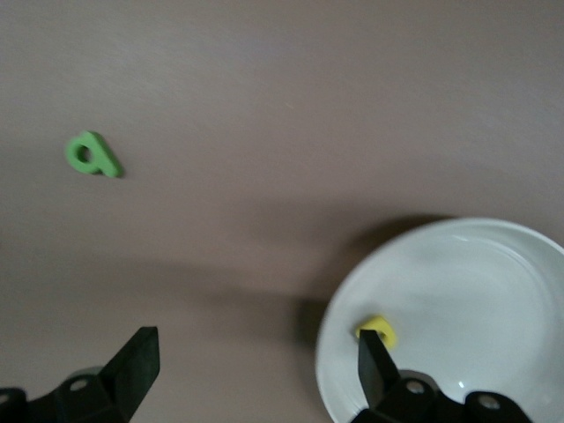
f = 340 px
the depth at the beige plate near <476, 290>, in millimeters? 245 millimeters or so.
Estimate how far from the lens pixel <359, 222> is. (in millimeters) Somewhere near 239 millimeters.
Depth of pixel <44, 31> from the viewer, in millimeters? 213 millimeters.
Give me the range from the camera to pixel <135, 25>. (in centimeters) 21.3 centimeters or so.
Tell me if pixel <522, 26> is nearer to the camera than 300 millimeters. Yes
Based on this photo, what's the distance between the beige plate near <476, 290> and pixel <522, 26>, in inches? Roughly 7.0 inches in a straight line.
